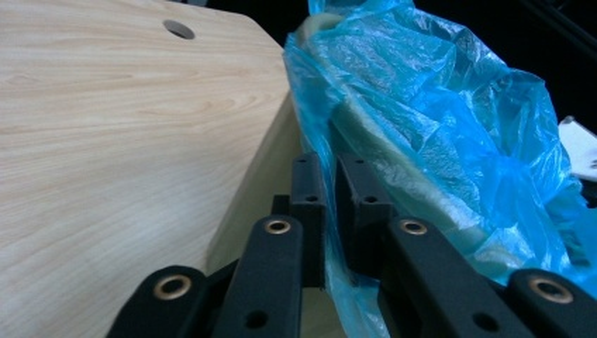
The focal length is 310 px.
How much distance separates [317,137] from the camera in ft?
0.405

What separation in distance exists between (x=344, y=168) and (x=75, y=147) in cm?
26.1

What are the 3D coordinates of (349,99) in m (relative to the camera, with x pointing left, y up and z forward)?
(-0.022, 0.029, 0.128)

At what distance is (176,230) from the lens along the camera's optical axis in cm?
25.8

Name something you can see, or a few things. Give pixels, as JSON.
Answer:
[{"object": "bag", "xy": [435, 127]}]

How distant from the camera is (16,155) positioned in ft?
0.746

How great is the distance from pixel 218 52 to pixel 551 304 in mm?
528

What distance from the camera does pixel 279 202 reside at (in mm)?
90

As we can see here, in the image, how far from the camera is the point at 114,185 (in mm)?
254

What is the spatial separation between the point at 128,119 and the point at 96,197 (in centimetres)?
10.2

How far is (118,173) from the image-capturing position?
0.263 metres

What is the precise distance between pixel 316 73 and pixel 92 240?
0.199m

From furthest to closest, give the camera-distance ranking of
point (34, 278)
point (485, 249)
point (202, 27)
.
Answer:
point (202, 27) > point (34, 278) > point (485, 249)

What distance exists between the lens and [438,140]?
0.162 metres

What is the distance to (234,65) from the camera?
1.654 feet

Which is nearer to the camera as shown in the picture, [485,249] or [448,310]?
[448,310]

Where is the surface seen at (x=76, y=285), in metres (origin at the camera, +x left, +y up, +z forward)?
(0.143, -0.076, 0.196)

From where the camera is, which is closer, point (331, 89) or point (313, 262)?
point (313, 262)
